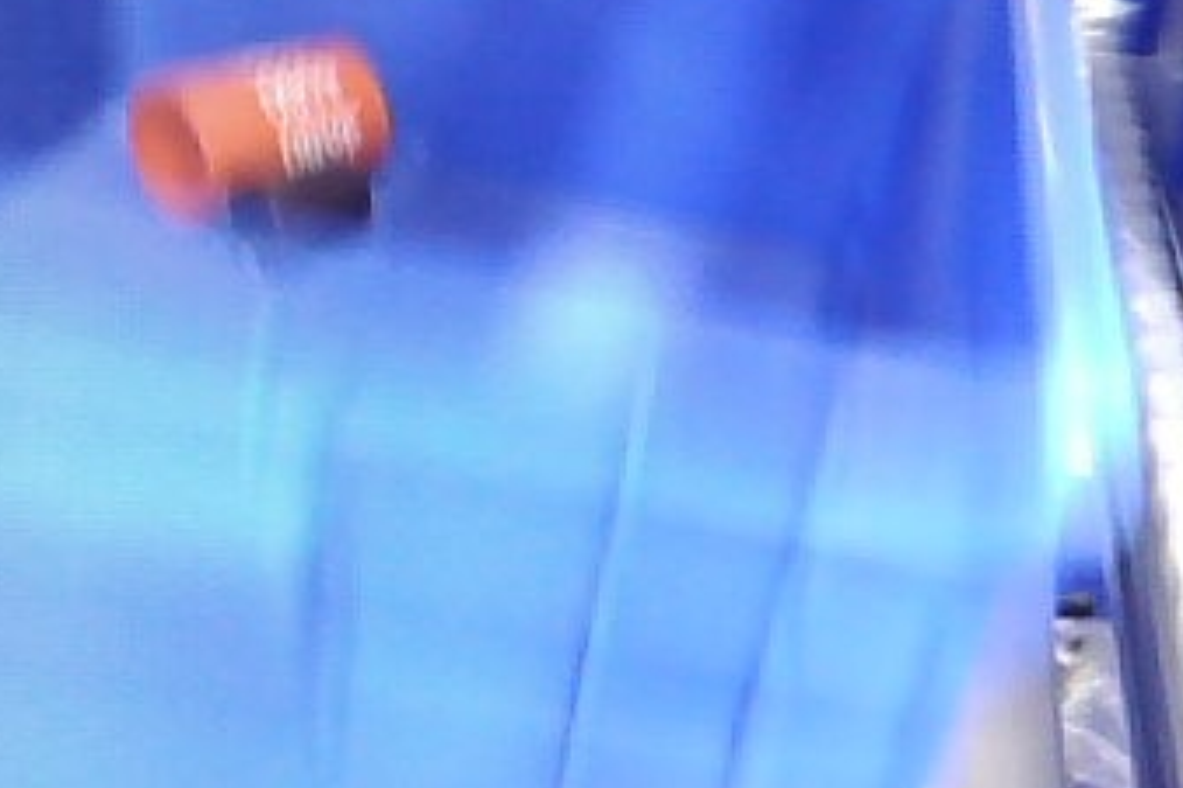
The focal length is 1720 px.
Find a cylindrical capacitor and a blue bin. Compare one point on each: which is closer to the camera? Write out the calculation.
Cylindrical capacitor: at (264, 131), depth: about 57.9 cm
Blue bin: at (684, 450), depth: about 24.6 cm
Depths: 24.6 < 57.9
Closer: blue bin
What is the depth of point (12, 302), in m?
0.244
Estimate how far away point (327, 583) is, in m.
0.267
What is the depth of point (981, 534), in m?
0.251
